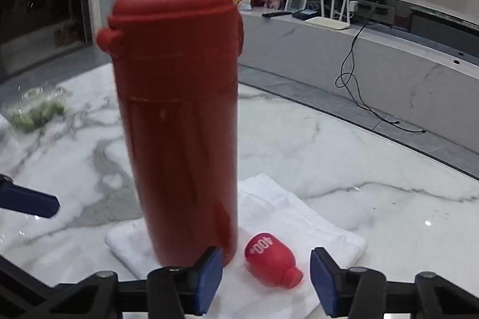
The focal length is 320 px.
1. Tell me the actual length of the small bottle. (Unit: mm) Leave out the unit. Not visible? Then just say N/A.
44
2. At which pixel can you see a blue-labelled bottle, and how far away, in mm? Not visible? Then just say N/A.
N/A
